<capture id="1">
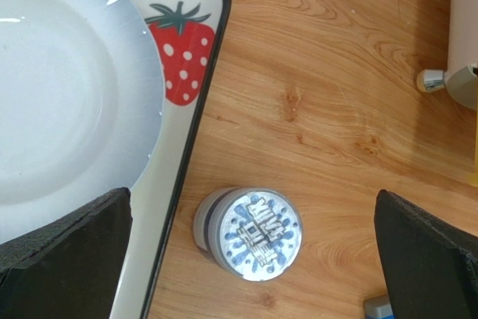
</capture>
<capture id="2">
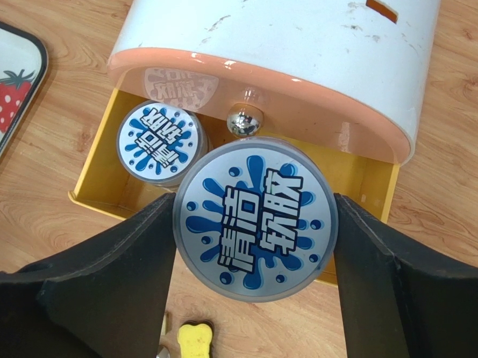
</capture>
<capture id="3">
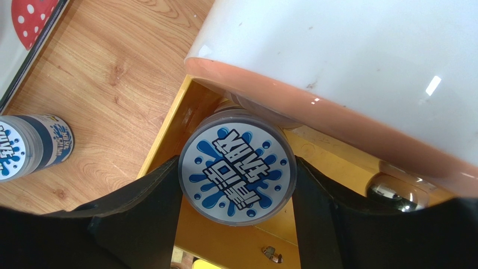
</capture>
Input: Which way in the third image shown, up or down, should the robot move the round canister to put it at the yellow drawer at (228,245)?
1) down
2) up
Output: 1) down
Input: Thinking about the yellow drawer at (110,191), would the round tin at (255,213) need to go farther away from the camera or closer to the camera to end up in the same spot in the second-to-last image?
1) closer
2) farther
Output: 2) farther
